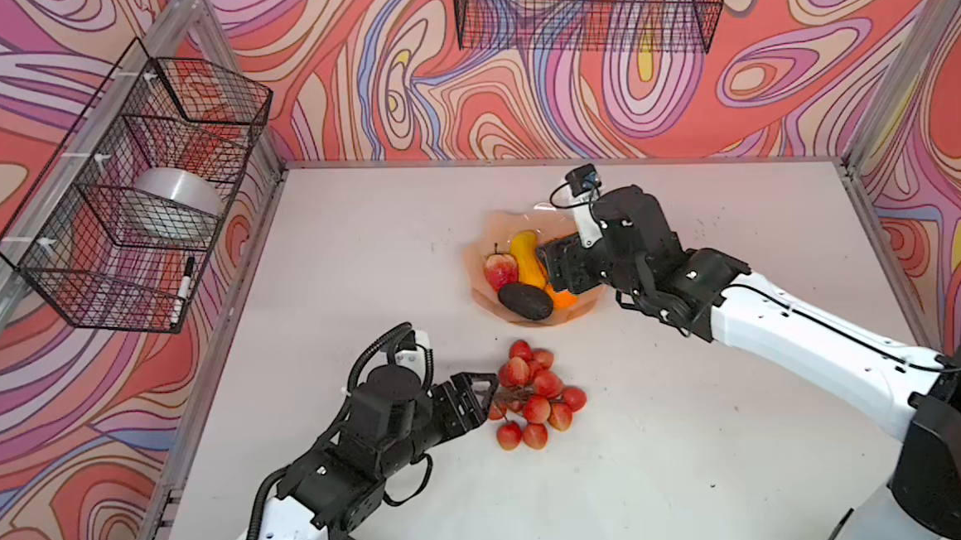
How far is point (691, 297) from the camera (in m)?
0.578
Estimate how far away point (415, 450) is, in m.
0.677
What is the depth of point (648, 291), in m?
0.613
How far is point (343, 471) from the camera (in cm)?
59.8
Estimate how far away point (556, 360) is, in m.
0.952
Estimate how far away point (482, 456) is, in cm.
86.1
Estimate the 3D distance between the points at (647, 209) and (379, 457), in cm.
36.6
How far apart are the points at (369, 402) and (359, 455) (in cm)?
6.3
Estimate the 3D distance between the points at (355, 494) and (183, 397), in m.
0.544
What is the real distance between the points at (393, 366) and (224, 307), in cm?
58.7
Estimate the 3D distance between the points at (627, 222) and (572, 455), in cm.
42.6
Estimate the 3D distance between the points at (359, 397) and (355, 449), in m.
0.060
